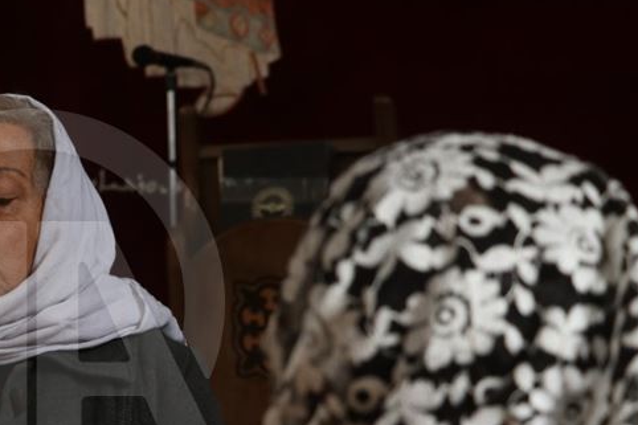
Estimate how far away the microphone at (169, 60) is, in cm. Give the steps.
Edge pixels: (131, 59), (208, 65)
Real size across the line of sight ≈ 19.3 cm
Apparent size = √((208 − 131)² + (65 − 59)²) = 77 px
Focal length ≈ 3040 px
Depth = focal length × real size ÷ apparent size = 3040 × 19.3 ÷ 77 = 762.0 cm
